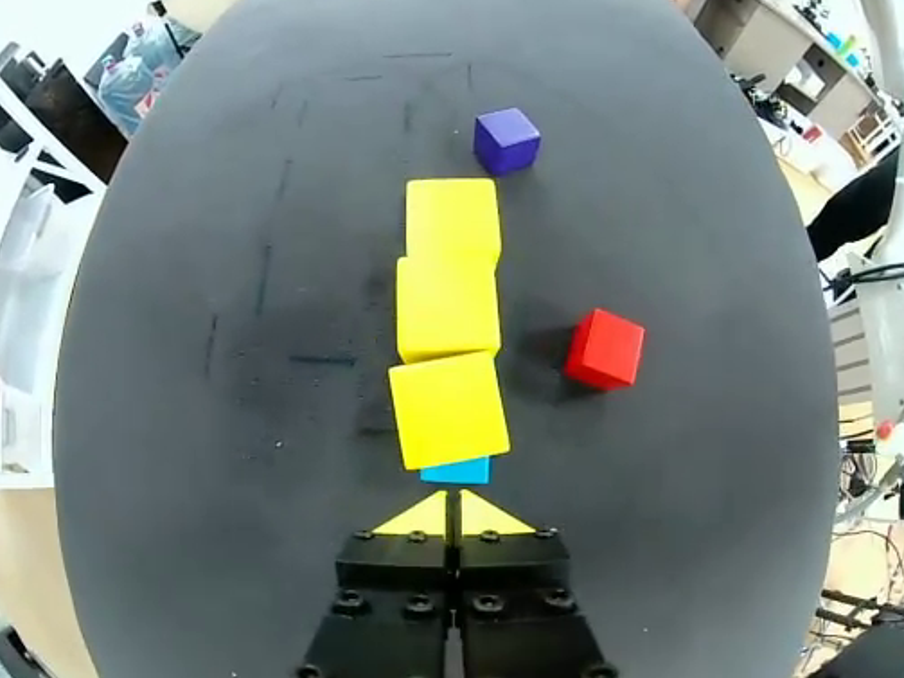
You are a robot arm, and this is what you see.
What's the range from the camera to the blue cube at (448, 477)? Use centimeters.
16.1
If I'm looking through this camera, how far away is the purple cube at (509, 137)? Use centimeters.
20.0
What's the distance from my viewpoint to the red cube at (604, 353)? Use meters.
0.174
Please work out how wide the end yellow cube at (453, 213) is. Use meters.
0.030
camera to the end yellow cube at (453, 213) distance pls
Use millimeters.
120
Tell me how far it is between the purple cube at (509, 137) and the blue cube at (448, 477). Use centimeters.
19.2
